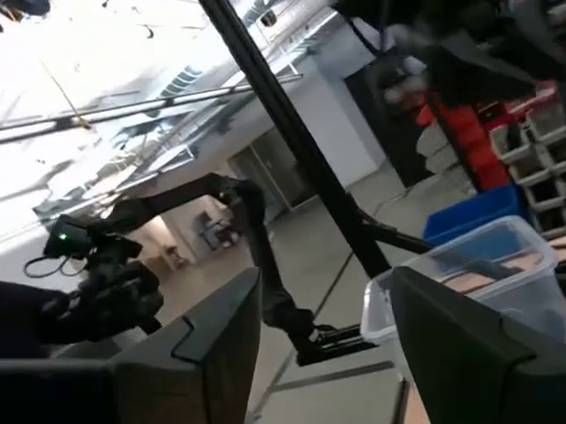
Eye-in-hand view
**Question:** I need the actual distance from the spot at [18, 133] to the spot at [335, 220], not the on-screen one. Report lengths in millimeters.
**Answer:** 3360 millimeters

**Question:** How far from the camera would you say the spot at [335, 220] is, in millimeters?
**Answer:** 682 millimeters

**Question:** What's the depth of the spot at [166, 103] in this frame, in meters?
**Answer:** 4.659 meters

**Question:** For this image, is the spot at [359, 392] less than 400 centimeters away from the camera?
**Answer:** yes

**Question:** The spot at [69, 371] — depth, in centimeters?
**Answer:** 3.5 centimeters

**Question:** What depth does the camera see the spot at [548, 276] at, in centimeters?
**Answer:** 43.0 centimeters

